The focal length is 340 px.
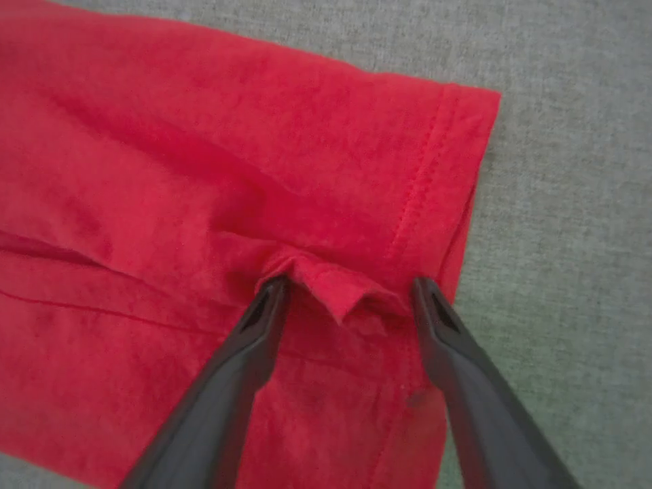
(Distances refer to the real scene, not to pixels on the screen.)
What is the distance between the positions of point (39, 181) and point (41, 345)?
0.176ft

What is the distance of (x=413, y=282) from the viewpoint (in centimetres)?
9.9

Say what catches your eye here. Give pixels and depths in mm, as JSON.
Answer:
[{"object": "small raised red tuck", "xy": [332, 278], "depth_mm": 95}]

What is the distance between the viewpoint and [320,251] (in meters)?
0.105

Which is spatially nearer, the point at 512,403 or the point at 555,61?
the point at 512,403

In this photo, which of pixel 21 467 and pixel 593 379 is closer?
pixel 593 379

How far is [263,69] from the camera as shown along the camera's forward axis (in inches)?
4.30

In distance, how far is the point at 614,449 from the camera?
0.095 m

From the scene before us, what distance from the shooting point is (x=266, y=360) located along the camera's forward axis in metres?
0.085

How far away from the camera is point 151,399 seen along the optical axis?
10.6 cm

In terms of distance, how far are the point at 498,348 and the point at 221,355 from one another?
3.19 inches

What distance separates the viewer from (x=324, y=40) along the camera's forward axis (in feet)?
0.388

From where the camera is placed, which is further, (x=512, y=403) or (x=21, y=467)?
(x=21, y=467)

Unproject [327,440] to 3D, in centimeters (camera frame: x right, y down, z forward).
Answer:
(0.1, 5.8, 9.9)

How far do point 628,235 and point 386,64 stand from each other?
0.325 feet

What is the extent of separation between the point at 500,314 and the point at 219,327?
3.47 inches

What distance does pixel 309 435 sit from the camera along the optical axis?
0.099 m

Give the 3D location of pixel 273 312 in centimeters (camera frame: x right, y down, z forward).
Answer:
(-1.4, 1.8, 9.1)
